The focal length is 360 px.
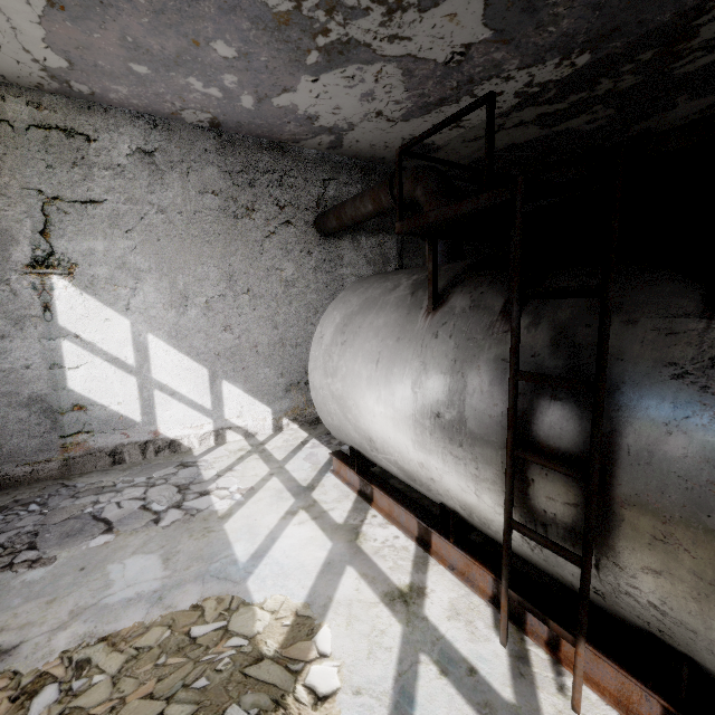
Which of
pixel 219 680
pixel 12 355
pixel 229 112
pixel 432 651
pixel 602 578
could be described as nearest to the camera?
pixel 602 578

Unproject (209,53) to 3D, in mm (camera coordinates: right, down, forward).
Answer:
(-2213, -4551, 5344)

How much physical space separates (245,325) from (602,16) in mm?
7925

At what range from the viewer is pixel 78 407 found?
22.6ft

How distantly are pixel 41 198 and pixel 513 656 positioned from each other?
9358 mm

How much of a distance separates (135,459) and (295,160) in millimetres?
7627

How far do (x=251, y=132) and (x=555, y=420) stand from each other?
8.36m

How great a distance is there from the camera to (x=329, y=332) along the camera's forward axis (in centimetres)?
588

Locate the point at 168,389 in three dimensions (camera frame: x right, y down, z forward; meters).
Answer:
(-4.06, 0.68, 7.67)

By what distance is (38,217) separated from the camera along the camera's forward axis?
20.6 feet

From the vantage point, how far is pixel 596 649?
2840 mm

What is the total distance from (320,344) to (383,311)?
61.7 inches

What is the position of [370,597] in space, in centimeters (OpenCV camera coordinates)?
(14, 259, 387)

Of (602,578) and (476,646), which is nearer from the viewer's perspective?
(602,578)

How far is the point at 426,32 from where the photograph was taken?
5.05 metres

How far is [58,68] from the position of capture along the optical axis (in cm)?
560

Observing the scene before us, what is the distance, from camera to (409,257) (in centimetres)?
1065

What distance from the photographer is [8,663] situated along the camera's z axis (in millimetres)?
3244

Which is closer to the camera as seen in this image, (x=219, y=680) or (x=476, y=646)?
(x=219, y=680)

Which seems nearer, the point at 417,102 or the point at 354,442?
the point at 354,442

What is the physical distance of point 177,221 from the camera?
7406 millimetres

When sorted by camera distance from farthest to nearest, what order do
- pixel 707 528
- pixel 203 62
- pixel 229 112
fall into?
pixel 229 112
pixel 203 62
pixel 707 528

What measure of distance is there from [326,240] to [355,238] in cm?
88
